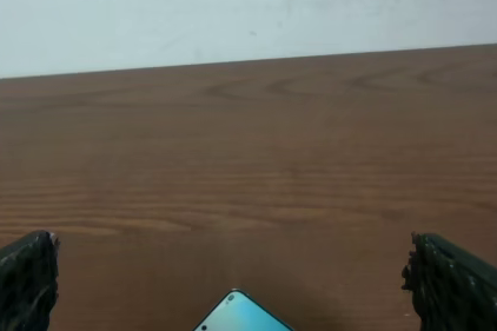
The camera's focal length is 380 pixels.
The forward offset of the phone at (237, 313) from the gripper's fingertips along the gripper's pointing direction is 95 mm.
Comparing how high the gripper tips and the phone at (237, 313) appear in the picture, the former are higher.
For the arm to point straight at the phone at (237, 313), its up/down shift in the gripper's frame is 149 mm down.
